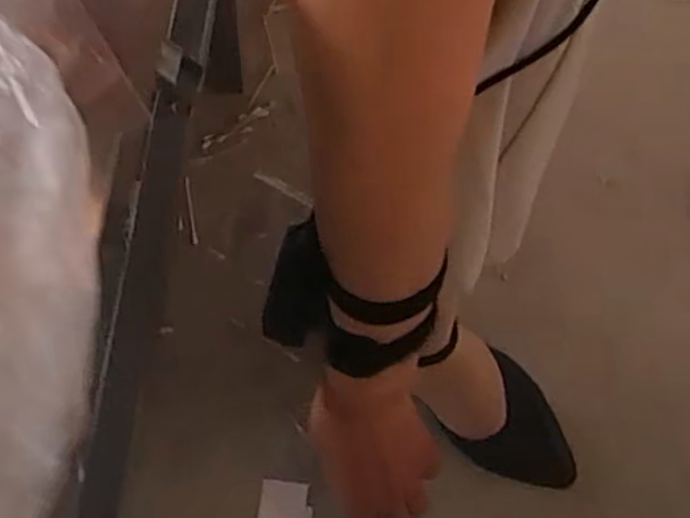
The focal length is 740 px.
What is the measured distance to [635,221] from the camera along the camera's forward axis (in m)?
0.795

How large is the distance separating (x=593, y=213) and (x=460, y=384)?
295 mm

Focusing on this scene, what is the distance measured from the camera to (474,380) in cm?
62.1

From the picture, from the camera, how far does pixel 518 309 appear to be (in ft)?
2.473

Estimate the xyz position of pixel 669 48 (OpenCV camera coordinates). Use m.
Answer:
(0.362, -0.238, 0.830)

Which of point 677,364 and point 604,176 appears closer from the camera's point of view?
point 677,364

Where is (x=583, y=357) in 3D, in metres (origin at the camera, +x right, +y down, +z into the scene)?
(0.229, 0.092, 0.731)

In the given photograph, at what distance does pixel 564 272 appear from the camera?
30.58 inches

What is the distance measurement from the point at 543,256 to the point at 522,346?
10.6cm

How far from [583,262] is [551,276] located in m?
0.038

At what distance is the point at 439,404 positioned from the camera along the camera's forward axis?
61.9 centimetres

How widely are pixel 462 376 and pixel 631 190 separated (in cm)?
32.6

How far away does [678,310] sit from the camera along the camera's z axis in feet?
2.455

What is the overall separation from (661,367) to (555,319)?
4.08 inches

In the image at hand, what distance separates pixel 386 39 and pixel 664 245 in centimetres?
62.1

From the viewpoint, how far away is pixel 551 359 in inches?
28.91

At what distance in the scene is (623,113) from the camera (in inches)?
32.57

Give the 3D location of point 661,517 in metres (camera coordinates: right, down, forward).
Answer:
(0.265, 0.215, 0.651)

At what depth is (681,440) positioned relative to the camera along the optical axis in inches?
26.91
